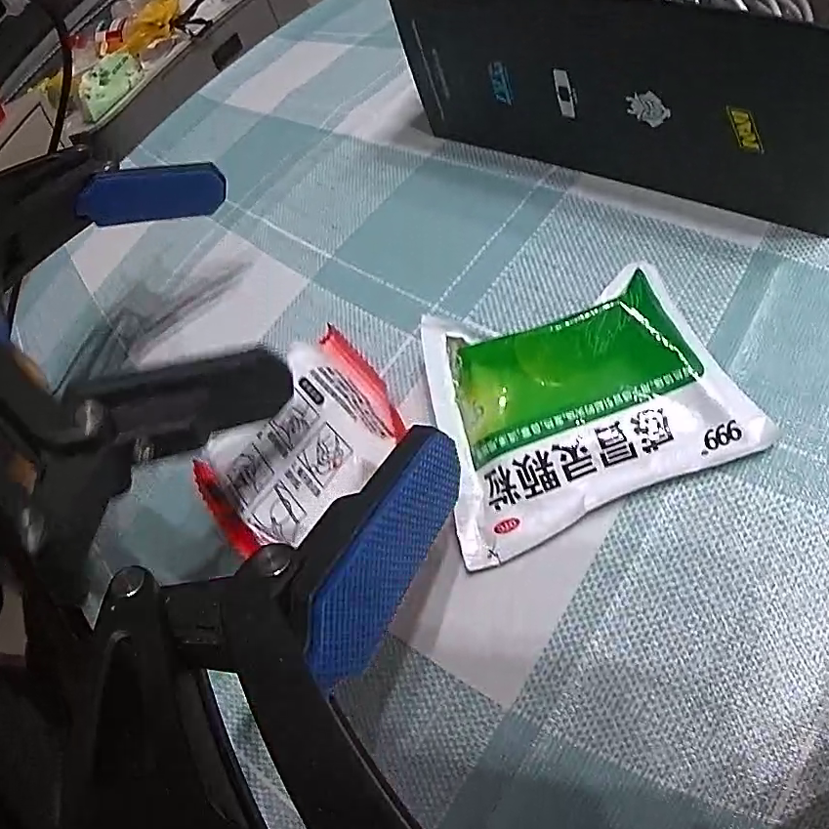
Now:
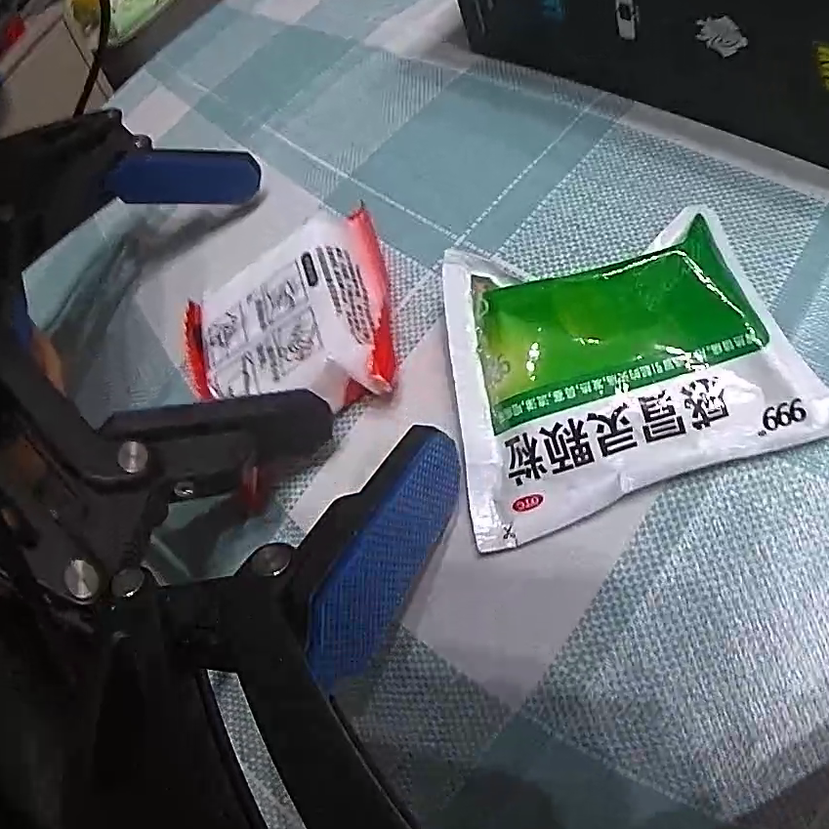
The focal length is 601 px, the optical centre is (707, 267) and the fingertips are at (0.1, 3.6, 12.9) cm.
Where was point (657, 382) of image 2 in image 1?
[609, 414]
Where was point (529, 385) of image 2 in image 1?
[501, 424]
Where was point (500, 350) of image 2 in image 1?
[474, 397]
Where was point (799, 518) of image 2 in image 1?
[742, 523]
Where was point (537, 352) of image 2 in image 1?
[505, 396]
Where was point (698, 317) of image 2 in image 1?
[642, 357]
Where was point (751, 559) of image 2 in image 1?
[702, 561]
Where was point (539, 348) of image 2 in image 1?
[507, 392]
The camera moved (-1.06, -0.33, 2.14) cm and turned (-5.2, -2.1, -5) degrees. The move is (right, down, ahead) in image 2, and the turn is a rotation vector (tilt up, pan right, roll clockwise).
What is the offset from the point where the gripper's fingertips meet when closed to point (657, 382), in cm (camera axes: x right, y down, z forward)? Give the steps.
In image 1: (609, 414)
Lens distortion: small
Without the rotation = (609, 414) rotated by (5.2, 2.1, 5) degrees = (623, 349)
Parallax in x = 623 − 657 = -34 px
Pixels from centre = 623 − 707 = -84 px
Depth = (focal length × move right − pixels from centre × move ahead) ÷ parallax = (601 × (-1.06) − (-84) × 2.14) ÷ (-34) = (-637.06 − (-179.76)) ÷ (-34) = -457.3 ÷ (-34) = 13.5 cm
Right of the camera = (x − centre x) × depth ÷ focal length = (657 − 707) × 13.5 ÷ 601 = -1.1 cm
Down from the camera = (y − centre y) × depth ÷ focal length = (382 − 267) × 13.5 ÷ 601 = 2.6 cm
From the fingertips = (right, down, depth) − fingertips = (-1.1, 2.6, 13.5) − (0.1, 3.6, 12.9) = (-1.2, -1.0, 0.6) cm
Between the fingers? maybe
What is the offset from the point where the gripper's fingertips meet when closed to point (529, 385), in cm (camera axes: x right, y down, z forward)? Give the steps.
In image 1: (501, 424)
Lens distortion: too large to triangulate
Estimated depth ≈ 12.1 cm
Right of the camera ≈ -3.7 cm
Down from the camera ≈ 2.5 cm
From the fingertips = (right, down, depth) − fingertips = (-3.7, 2.5, 12.1) − (0.1, 3.6, 12.9) = (-3.8, -1.1, -0.8) cm
Between the fingers? maybe
